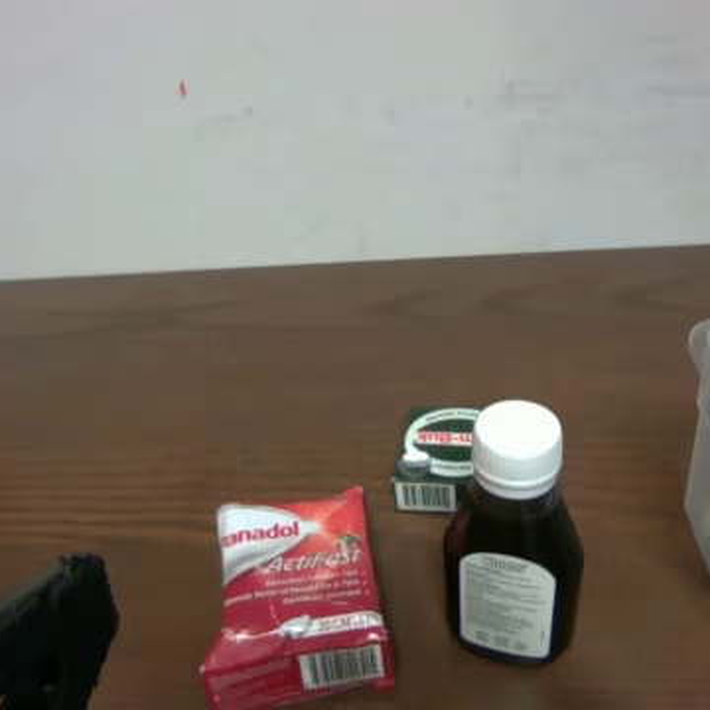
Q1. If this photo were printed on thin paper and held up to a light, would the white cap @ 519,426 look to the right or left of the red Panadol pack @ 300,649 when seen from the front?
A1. Right

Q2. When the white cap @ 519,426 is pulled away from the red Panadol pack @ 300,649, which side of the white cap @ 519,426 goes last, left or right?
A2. Left

